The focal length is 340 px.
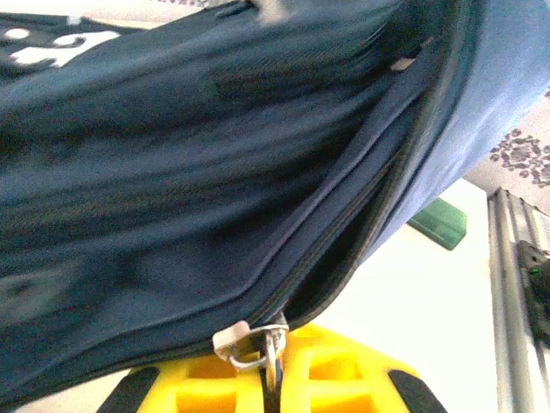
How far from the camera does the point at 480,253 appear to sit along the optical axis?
433mm

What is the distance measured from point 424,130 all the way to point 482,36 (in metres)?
0.02

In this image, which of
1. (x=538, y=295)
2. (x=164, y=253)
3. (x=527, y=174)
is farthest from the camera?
(x=527, y=174)

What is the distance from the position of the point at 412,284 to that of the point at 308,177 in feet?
0.94

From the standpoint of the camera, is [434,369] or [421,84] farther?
[434,369]

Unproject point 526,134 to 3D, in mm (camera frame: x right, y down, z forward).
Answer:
(457, -131, 622)

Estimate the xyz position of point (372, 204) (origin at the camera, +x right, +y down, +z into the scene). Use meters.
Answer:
(0.020, 0.000, 0.071)

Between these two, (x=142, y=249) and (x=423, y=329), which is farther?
(x=423, y=329)

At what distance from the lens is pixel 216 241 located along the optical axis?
87 mm

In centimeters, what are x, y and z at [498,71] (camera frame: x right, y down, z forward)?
(4.7, -2.9, 7.3)

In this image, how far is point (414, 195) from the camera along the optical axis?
7.6 centimetres

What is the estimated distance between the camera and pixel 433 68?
7.0 cm

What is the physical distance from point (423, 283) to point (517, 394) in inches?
4.36

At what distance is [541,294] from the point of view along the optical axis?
1.284 ft

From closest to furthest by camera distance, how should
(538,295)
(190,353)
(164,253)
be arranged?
(190,353) → (164,253) → (538,295)

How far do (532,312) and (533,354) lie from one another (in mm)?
63

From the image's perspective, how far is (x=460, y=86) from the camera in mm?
69

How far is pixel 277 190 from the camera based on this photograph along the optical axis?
87 millimetres

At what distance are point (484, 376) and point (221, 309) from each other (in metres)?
0.29

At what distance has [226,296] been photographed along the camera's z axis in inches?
2.80

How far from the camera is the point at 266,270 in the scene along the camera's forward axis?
0.07 m

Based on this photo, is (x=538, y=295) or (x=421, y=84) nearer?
(x=421, y=84)

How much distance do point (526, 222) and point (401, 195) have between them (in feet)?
2.11
